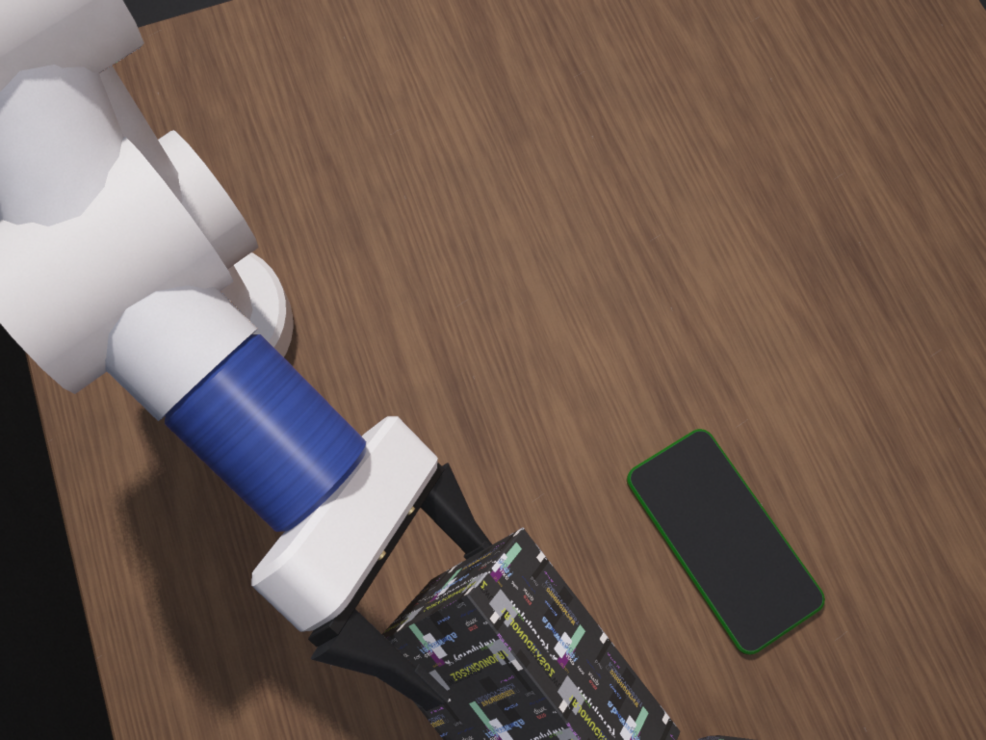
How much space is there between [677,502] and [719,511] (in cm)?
2.9

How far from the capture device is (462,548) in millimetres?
528

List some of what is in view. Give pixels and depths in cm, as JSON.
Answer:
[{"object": "phone", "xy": [725, 541], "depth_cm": 65.4}]

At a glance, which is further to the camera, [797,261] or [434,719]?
[797,261]

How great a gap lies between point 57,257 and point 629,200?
448 millimetres

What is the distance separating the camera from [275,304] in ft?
2.23

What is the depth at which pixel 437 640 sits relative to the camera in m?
0.47

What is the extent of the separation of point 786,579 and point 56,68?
1.693 feet

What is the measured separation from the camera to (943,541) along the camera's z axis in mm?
663

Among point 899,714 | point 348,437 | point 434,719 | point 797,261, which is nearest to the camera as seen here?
point 348,437

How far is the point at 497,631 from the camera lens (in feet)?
1.49

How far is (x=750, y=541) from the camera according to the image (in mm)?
654

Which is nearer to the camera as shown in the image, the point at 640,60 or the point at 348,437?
the point at 348,437

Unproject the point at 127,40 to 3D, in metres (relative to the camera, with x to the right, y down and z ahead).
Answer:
(-0.157, -0.141, 0.422)

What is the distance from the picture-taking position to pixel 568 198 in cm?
74.6

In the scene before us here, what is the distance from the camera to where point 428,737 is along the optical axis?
621mm

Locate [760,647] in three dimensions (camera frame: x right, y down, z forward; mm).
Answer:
(172, 178, 632)

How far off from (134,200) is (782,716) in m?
0.49
